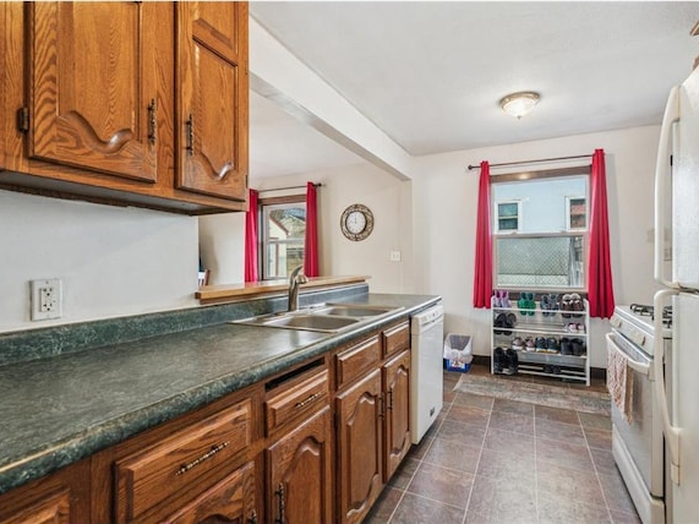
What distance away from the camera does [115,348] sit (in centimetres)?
121

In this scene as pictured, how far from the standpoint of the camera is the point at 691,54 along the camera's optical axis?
212 centimetres

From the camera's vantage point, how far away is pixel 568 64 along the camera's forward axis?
227 centimetres

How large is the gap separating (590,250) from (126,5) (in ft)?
12.9

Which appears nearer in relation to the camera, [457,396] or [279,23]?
[279,23]

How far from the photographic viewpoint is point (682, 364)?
1.00 metres

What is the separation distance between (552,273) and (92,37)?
4128mm

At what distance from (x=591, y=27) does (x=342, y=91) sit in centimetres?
157

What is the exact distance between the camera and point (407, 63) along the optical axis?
2.27 meters

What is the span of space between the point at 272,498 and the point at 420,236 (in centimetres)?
357

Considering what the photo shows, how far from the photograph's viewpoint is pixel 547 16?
1820 mm

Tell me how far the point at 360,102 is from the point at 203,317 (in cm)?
207

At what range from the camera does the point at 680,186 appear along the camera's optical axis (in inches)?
40.3

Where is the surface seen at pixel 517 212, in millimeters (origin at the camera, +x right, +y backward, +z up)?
(1913, -3941, 563)

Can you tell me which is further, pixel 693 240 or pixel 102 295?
pixel 102 295

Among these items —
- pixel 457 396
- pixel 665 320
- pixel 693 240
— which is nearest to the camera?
pixel 693 240

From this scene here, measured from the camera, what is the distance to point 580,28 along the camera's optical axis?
192cm

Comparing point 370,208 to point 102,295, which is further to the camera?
point 370,208

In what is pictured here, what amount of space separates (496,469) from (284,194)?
436cm

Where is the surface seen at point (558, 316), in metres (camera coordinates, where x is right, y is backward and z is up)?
(2.25, -3.69, -0.58)

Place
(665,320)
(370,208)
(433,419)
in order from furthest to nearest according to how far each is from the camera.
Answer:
1. (370,208)
2. (433,419)
3. (665,320)

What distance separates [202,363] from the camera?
3.38 feet

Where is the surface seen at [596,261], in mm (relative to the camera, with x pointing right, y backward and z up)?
(2457, -3402, 6)
